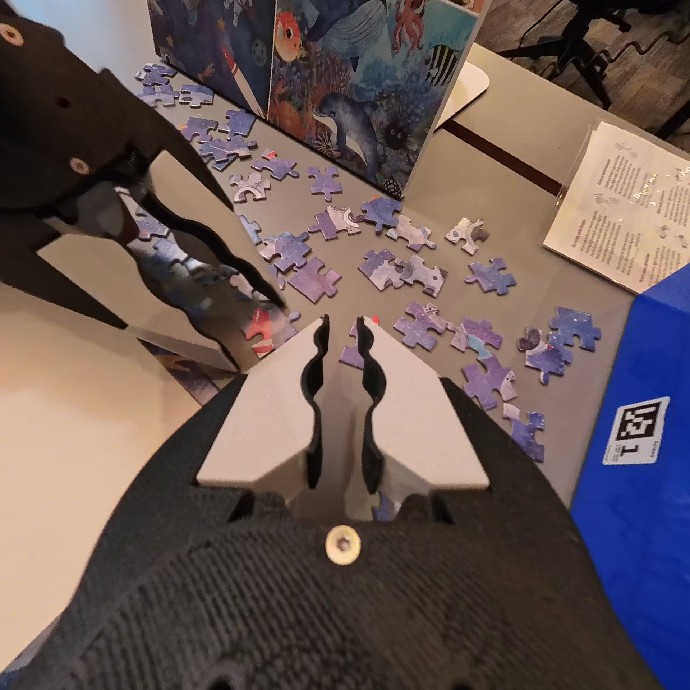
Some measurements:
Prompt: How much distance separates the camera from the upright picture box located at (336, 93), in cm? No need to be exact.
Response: 23 cm

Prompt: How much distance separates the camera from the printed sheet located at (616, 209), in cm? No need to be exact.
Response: 27 cm

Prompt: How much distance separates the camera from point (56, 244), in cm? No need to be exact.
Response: 12 cm

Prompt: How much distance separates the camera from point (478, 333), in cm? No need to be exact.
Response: 21 cm

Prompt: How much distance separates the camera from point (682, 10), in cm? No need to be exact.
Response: 216 cm

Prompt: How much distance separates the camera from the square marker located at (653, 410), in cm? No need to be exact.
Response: 16 cm

